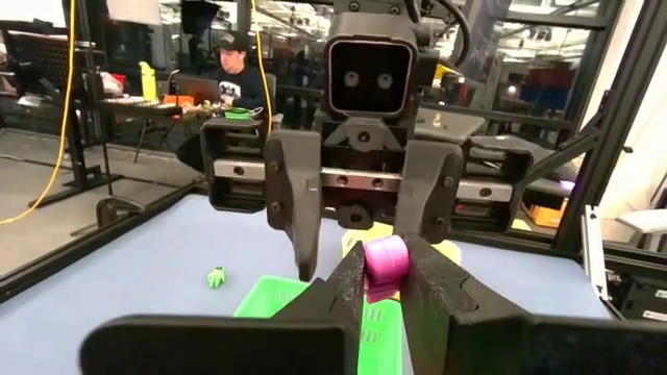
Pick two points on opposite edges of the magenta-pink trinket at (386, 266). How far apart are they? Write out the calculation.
True size ≈ 1.7 cm
Opposite edges: (385, 237), (389, 297)
Size in the image = √((389 − 385)² + (297 − 237)²) = 60 px
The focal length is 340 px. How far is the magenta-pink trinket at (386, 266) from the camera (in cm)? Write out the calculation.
Depth = focal length × true size / size in the image = 340 × 1.7 / 60 = 9.6 cm
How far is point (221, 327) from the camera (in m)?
0.035
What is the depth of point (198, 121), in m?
2.061
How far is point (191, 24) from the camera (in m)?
3.328
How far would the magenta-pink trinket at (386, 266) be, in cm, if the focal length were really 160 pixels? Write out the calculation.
Depth = focal length × true size / size in the image = 160 × 1.7 / 60 = 4.5 cm
